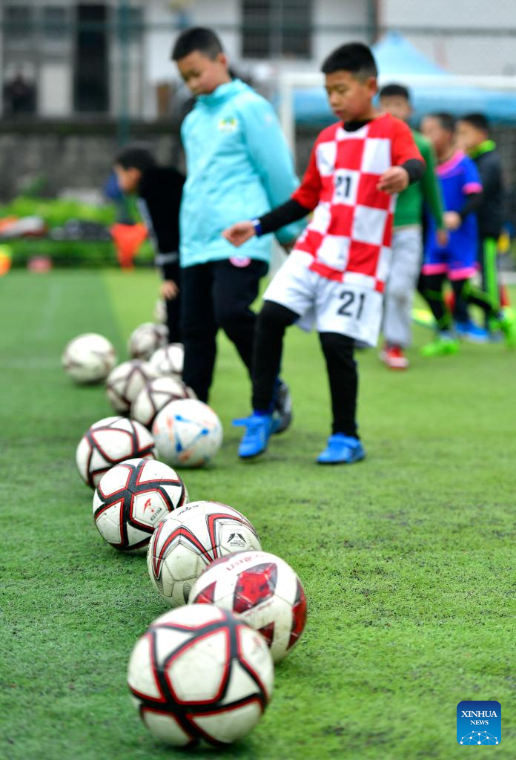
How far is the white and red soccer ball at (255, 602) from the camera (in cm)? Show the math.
Opposite edges: (206, 570), (301, 636)
Actual size ≈ 29.2 cm
Size in pixels = √((301 − 206)² + (636 − 570)²) = 116 px
Focal length ≈ 2000 px
Distance from the camera = focal length × actual size / size in pixels = 2000 × 29.2 / 116 = 503.4 cm
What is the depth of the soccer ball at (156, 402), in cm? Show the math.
Opposite edges: (131, 418), (182, 382)
Actual size ≈ 34.0 cm
Size in pixels = √((182 − 131)² + (418 − 382)²) = 62 px
Distance from the camera = focal length × actual size / size in pixels = 2000 × 34.0 / 62 = 1096.8 cm
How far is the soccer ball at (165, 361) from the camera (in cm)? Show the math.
Opposite edges: (148, 360), (183, 360)
Actual size ≈ 22.6 cm
Size in pixels = 183 − 148 = 35 px
Distance from the camera = focal length × actual size / size in pixels = 2000 × 22.6 / 35 = 1291.4 cm
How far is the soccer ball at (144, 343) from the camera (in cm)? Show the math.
Opposite edges: (128, 341), (166, 341)
Actual size ≈ 29.4 cm
Size in pixels = 166 − 128 = 38 px
Distance from the camera = focal length × actual size / size in pixels = 2000 × 29.4 / 38 = 1547.4 cm
